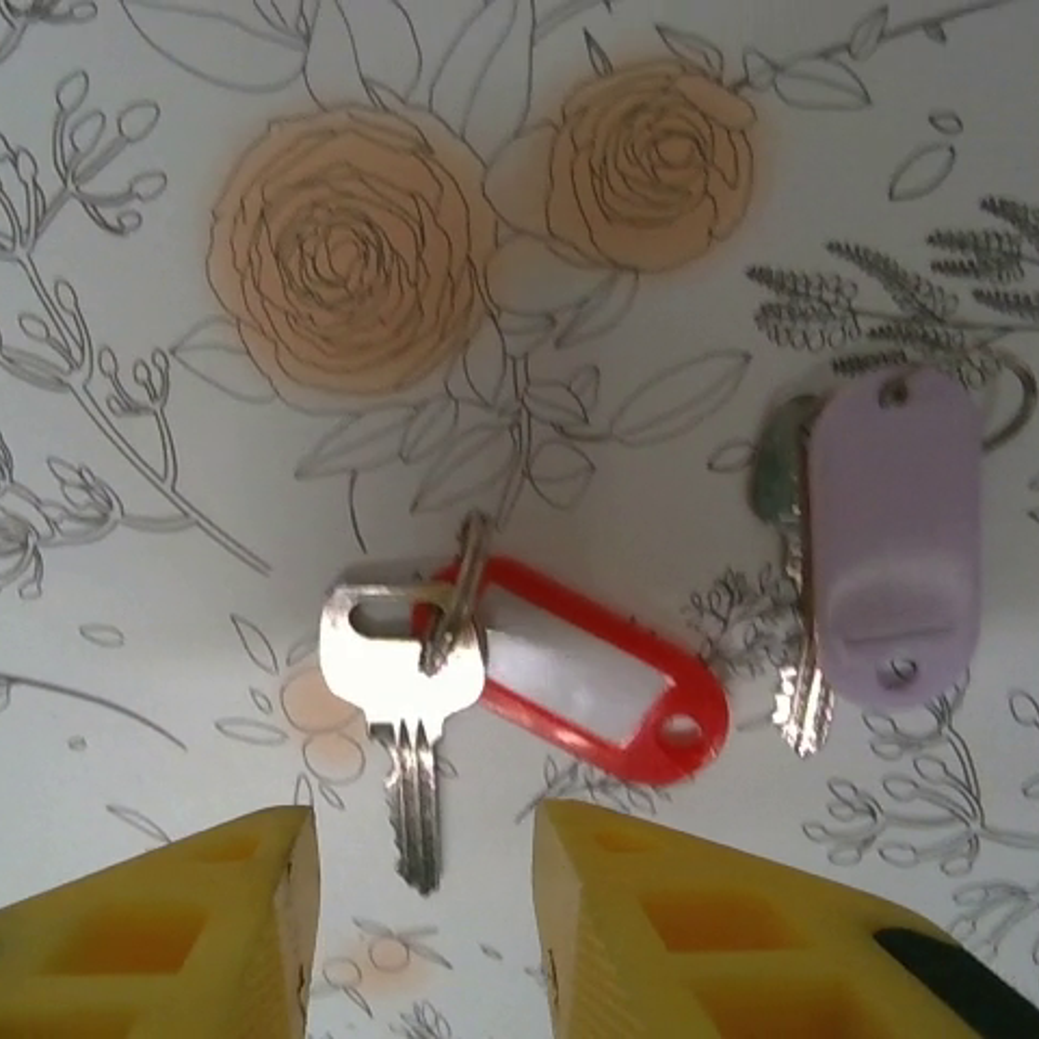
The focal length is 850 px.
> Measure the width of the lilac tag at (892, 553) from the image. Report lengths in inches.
I'd say 0.9 inches.
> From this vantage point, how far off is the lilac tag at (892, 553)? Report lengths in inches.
It's about 4.5 inches away.
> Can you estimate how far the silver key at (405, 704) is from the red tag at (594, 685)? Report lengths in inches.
It comes to 1.1 inches.
